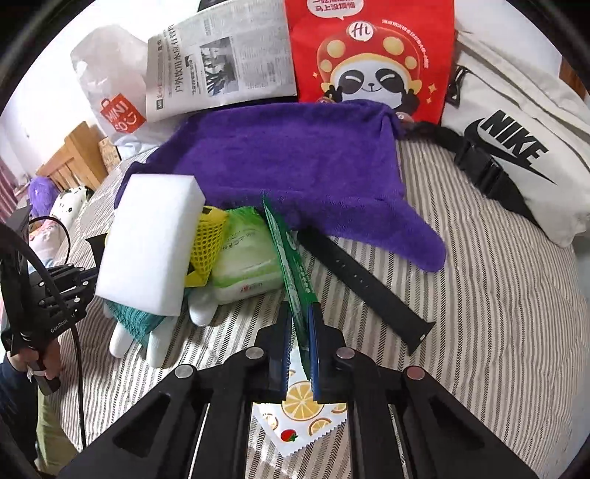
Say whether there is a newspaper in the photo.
Yes, there is a folded newspaper at the back.
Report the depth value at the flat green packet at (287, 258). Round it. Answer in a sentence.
The flat green packet at (287, 258) sits about 14 cm away.
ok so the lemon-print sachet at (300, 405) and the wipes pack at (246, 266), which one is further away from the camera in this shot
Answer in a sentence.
The wipes pack is deeper.
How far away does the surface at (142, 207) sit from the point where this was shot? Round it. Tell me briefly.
11 cm, roughly.
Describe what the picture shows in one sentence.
A black gripper reaches over a striped cloth cluttered with household items, including a purple towel, a white sponge-like block, a green packet, a newspaper and a white Nike bag.
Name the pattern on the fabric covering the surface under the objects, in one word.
Striped
